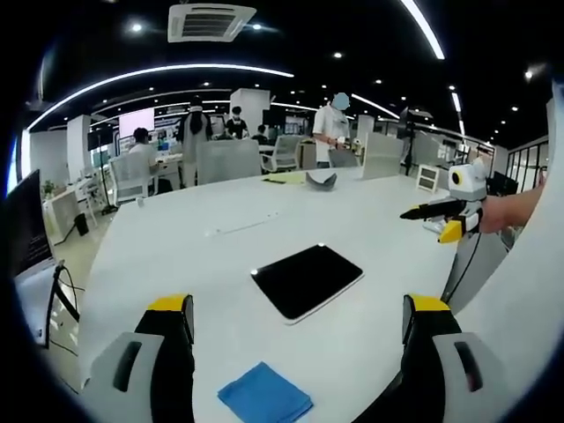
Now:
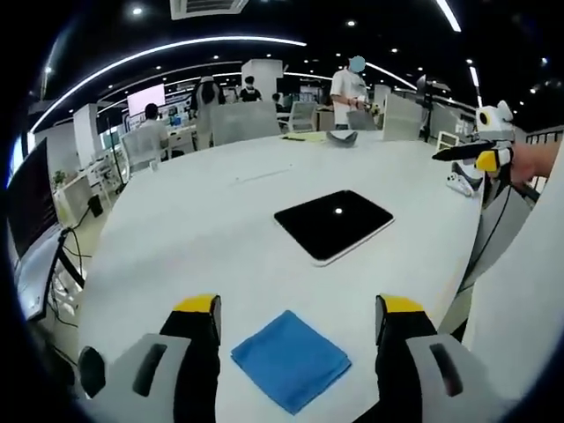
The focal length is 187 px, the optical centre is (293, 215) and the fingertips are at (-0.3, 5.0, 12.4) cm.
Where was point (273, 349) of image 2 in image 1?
[250, 392]
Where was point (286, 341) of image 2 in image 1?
[261, 387]
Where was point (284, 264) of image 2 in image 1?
[258, 322]
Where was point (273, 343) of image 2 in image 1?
[250, 388]
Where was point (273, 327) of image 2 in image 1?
[250, 375]
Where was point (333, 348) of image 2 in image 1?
[298, 392]
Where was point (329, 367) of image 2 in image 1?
[294, 407]
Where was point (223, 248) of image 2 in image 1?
[205, 303]
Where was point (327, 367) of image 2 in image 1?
[293, 407]
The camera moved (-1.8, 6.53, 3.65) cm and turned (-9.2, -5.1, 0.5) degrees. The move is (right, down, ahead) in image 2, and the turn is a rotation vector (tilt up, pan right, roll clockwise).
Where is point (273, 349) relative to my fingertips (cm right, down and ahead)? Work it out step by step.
In image 1: (250, 392)
Lens distortion: too large to triangulate
Depth by eye ≈ 16.5 cm
Right of the camera ≈ -2.1 cm
Down from the camera ≈ 14.7 cm
From the fingertips = (right, down, depth) - fingertips = (-2.1, 14.7, 16.5) - (-0.3, 5.0, 12.4) = (-1.8, 9.7, 4.1) cm
Between the fingers? no
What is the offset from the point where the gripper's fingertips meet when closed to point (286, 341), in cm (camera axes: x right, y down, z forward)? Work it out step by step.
In image 1: (261, 387)
Lens distortion: too large to triangulate
Depth by eye ≈ 17.3 cm
Right of the camera ≈ -0.7 cm
Down from the camera ≈ 14.0 cm
From the fingertips = (right, down, depth) - fingertips = (-0.7, 14.0, 17.3) - (-0.3, 5.0, 12.4) = (-0.4, 9.0, 4.9) cm
Between the fingers? no
